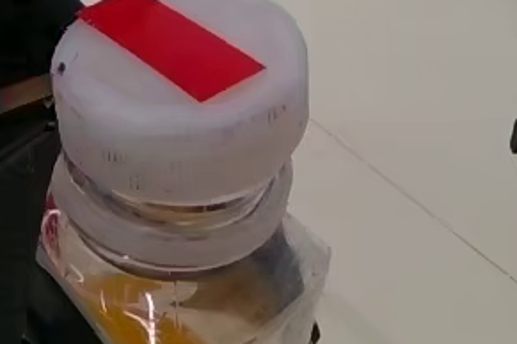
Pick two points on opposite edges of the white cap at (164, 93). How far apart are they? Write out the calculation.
Physical size ≈ 3.8 cm
Endpoints: (56, 97), (307, 89)
Size in pixels = sqrt((307 - 56)^2 + (97 - 89)^2) = 251 px
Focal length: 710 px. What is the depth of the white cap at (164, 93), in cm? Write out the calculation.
Distance from the camera = focal length * physical size / size in pixels = 710 * 3.8 / 251 = 10.7 cm
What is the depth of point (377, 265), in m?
0.316
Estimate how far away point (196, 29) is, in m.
0.117
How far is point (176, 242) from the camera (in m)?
0.113
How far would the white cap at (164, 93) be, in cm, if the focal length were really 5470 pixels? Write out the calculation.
Distance from the camera = focal length * physical size / size in pixels = 5470 * 3.8 / 251 = 82.8 cm
